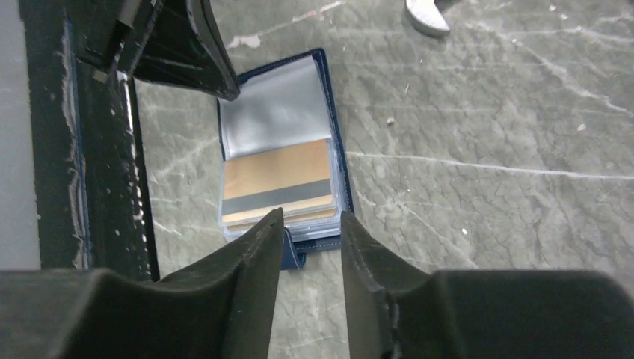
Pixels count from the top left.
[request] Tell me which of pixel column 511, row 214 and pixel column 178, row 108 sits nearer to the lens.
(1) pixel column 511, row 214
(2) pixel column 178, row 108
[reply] 1
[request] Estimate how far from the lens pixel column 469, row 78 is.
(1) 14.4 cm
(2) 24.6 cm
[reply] 2
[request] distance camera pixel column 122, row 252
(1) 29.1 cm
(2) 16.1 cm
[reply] 1
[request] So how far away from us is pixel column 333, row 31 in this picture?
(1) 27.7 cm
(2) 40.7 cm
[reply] 1
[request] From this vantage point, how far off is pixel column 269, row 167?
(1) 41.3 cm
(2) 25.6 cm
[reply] 2
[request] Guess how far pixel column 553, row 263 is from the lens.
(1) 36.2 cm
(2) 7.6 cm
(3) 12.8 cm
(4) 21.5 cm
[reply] 4
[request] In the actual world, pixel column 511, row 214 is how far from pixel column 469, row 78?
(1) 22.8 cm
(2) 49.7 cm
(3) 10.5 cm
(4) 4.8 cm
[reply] 3
